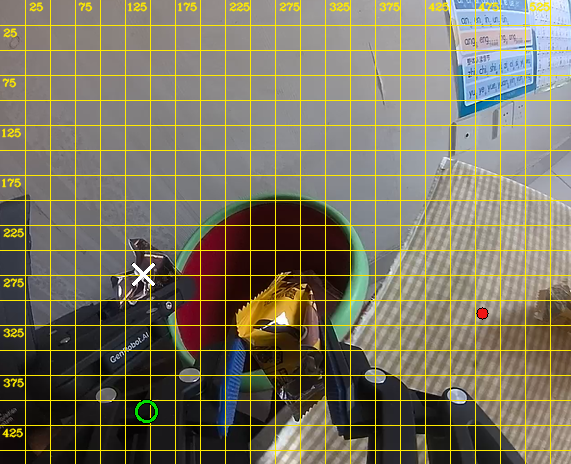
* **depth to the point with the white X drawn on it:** 175 millimeters.
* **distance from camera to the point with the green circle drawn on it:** 57 millimeters.
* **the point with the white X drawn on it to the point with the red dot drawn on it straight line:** 288 millimeters.
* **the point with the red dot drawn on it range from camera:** 203 millimeters.
